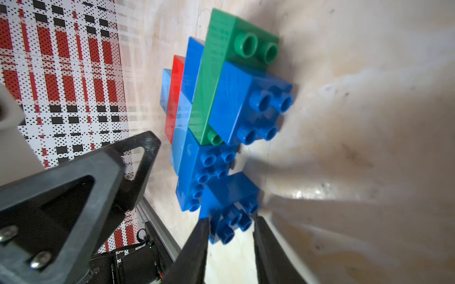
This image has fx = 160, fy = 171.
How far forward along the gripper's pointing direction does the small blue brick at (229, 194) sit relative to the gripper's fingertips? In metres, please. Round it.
That'd be 0.01 m.
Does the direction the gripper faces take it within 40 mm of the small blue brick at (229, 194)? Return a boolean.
true
